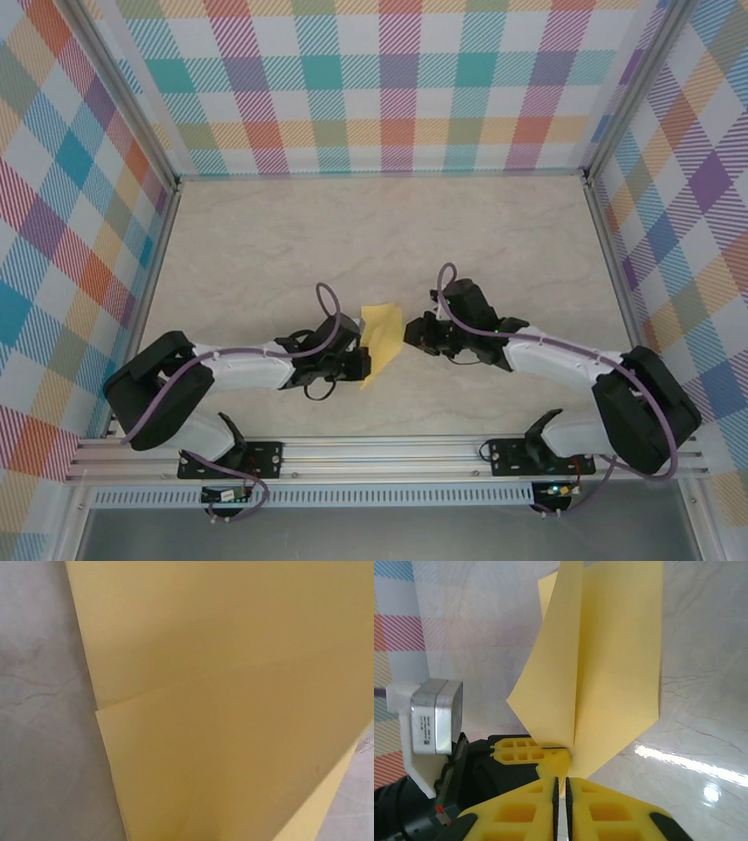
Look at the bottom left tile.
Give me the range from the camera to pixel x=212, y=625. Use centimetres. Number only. 9.1
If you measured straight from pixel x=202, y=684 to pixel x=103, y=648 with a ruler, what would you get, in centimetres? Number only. 2.2
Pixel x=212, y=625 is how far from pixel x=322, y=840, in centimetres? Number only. 6.5
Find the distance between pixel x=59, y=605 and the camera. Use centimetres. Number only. 8.0
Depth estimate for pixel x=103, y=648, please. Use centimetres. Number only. 8.4
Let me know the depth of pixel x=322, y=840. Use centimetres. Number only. 10.8
